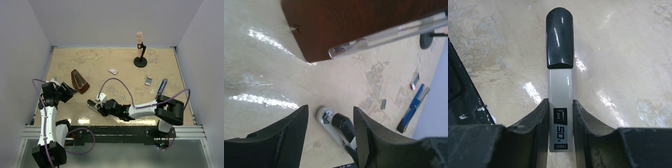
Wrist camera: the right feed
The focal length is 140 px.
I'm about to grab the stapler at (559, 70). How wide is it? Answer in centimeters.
2.3 cm.
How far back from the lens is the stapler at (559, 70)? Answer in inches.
5.1 in.
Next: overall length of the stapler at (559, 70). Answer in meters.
0.136 m.
